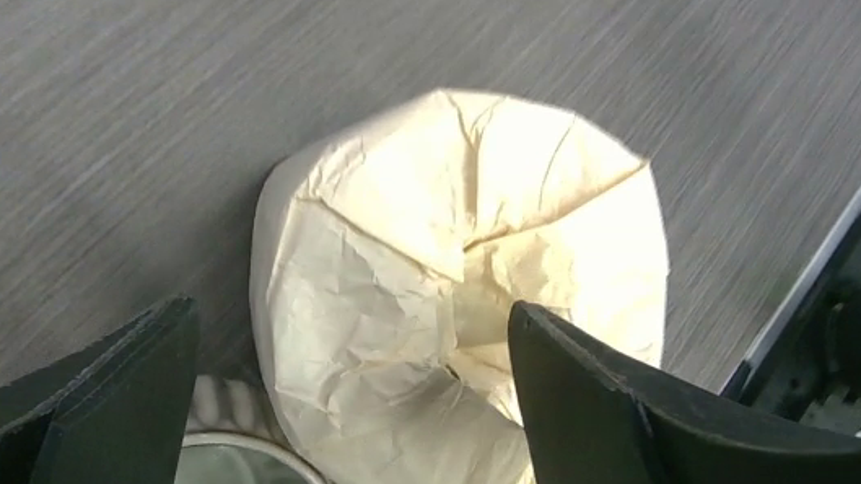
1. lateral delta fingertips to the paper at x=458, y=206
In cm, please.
2.5 cm to the right
